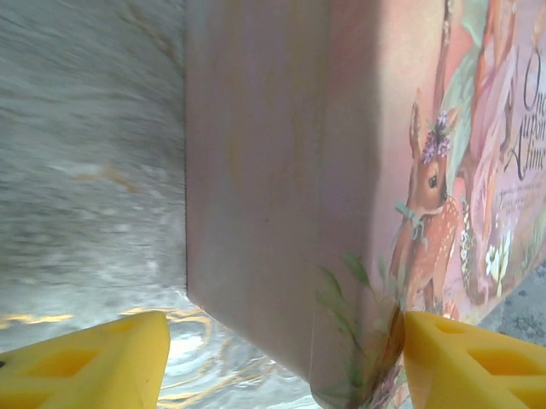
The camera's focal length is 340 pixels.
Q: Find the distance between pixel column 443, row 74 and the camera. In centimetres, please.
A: 8.4 centimetres
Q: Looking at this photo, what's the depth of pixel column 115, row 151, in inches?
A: 4.5 inches
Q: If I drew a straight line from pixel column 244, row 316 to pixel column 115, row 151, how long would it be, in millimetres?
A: 71 millimetres
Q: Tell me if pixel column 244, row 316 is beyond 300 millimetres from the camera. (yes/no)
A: no
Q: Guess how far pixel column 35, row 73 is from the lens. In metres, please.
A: 0.096 metres
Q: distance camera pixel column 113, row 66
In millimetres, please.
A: 110 millimetres
